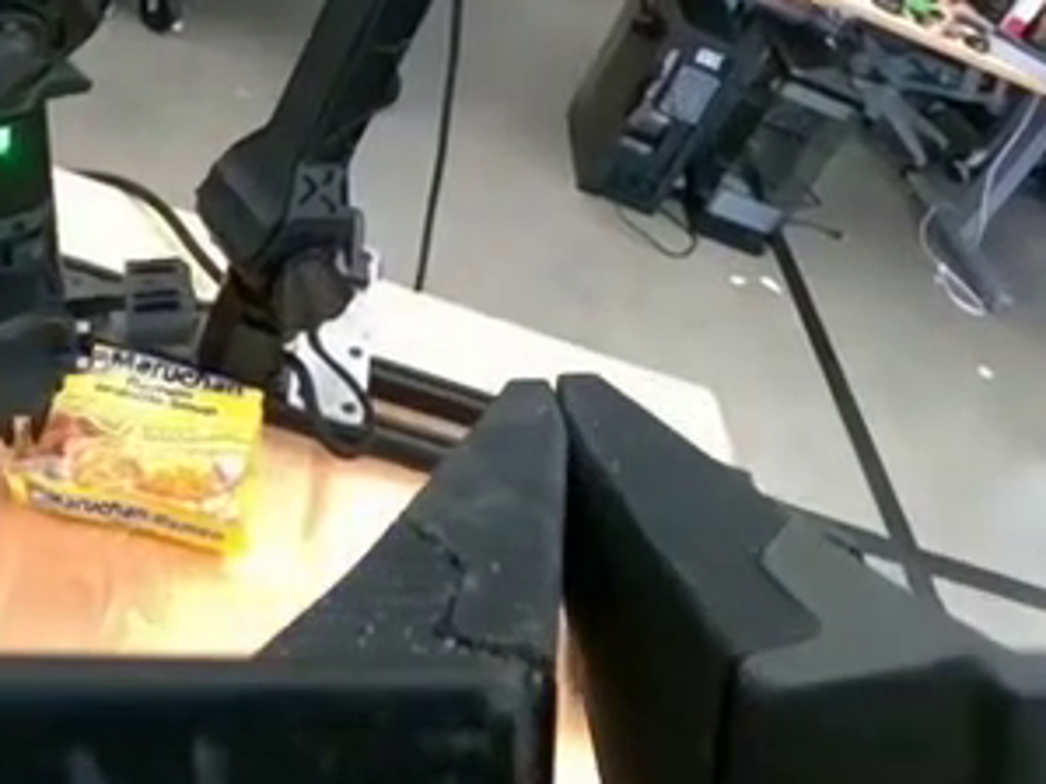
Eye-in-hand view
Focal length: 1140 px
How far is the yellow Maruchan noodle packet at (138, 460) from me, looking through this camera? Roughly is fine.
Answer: ~61 cm
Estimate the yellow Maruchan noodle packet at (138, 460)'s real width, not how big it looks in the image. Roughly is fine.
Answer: ~11 cm
